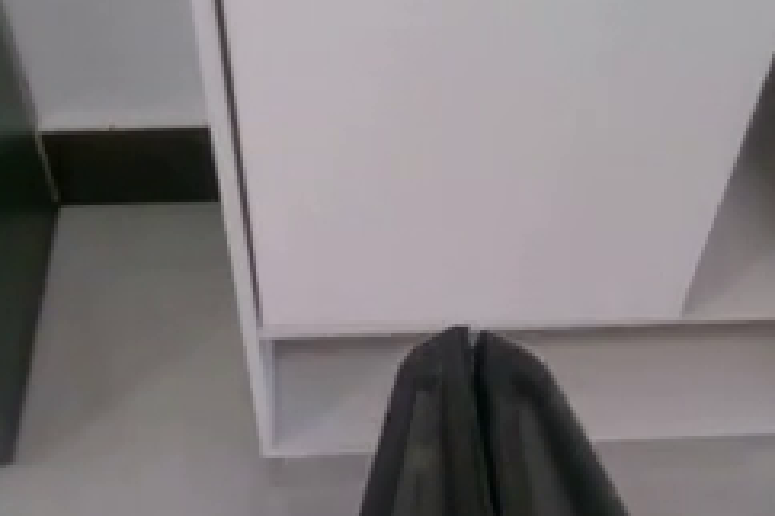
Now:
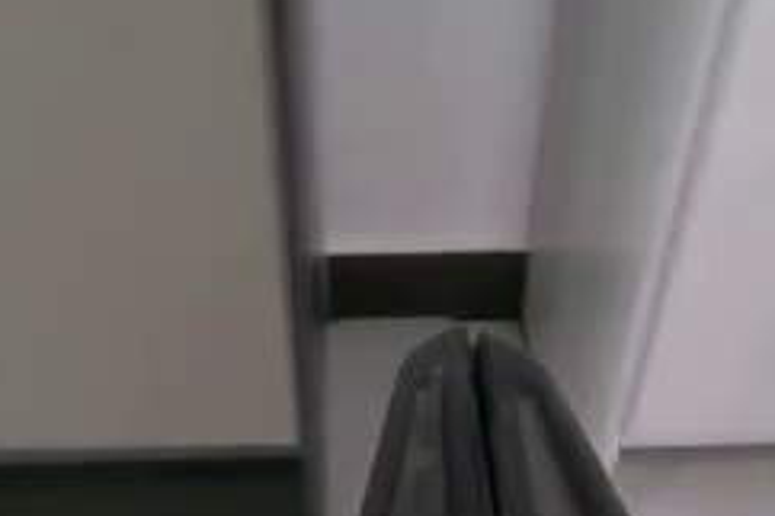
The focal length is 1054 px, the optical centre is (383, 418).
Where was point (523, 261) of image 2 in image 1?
hidden
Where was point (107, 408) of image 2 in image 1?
out of view
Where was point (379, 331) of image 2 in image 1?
[113, 216]
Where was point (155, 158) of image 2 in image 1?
out of view
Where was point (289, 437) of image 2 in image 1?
out of view
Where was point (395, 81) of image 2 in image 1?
out of view
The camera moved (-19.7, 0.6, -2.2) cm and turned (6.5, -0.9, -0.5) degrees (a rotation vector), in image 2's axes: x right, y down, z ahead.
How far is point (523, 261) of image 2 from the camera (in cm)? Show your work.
Match in image 1: hidden, so can't triangulate
Estimated depth ≈ 83.8 cm
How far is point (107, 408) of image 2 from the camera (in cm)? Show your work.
Match in image 1: out of view, so can't triangulate
Estimated depth ≈ 56.7 cm
